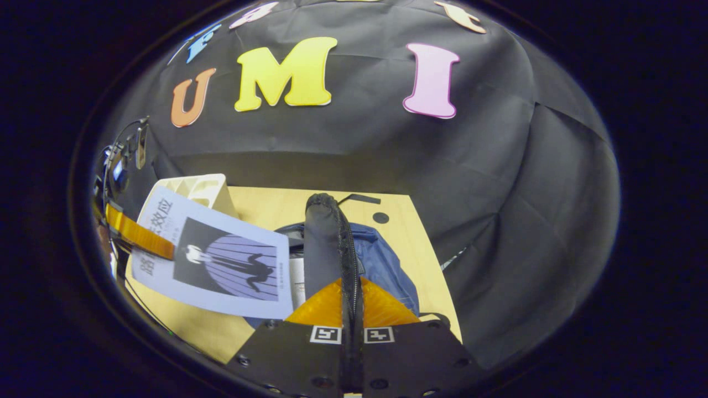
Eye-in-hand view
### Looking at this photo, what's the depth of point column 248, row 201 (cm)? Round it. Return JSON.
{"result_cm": 63}

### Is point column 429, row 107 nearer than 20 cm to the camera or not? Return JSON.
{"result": false}

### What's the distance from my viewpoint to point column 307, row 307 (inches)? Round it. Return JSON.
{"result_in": 4}

